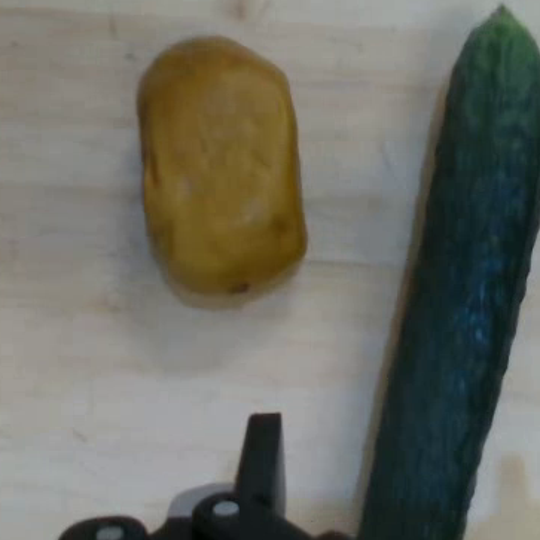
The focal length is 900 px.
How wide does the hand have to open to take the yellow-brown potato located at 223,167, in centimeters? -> 5.2 cm
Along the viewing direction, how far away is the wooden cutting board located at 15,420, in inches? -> 13.2 in
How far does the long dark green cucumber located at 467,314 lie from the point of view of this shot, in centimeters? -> 29.8 cm
